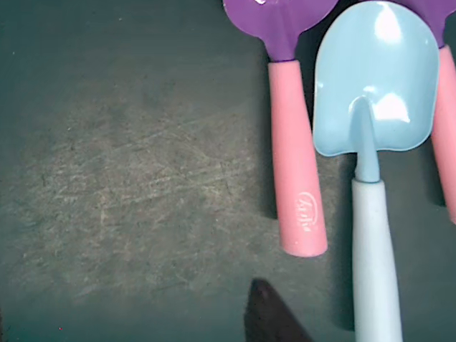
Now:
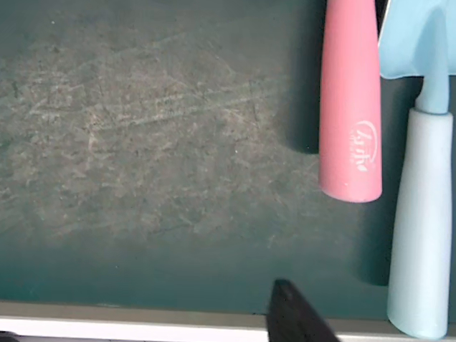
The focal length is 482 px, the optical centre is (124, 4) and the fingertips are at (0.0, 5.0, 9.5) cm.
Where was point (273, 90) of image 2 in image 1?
[240, 169]
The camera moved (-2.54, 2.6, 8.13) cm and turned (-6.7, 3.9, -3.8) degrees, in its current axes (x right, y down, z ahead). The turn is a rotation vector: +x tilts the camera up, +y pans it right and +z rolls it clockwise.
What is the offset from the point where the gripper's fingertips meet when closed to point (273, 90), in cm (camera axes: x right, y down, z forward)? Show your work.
Match in image 1: (240, 169)
Lens distortion: small
With the camera's turn undone = (240, 169) rotated by (6.7, -3.9, 3.8) degrees = (194, 112)
Parallax in x = 194 - 273 = -79 px
Pixels from centre = 194 - 124 = 70 px
Depth = (focal length * move right - pixels from centre * move ahead) / parallax = (482 * (-2.54) - 70 * 8.13) / (-79) = (-1224.28 - 569.1) / (-79) = -1793.38 / (-79) = 22.7 cm
Right of the camera ~ 7.0 cm
Down from the camera ~ 3.8 cm
Offset = (right, down, depth) - fingertips = (7.0, 3.8, 22.7) - (0.0, 5.0, 9.5) = (7.0, -1.2, 13.2) cm
Between the fingers? no
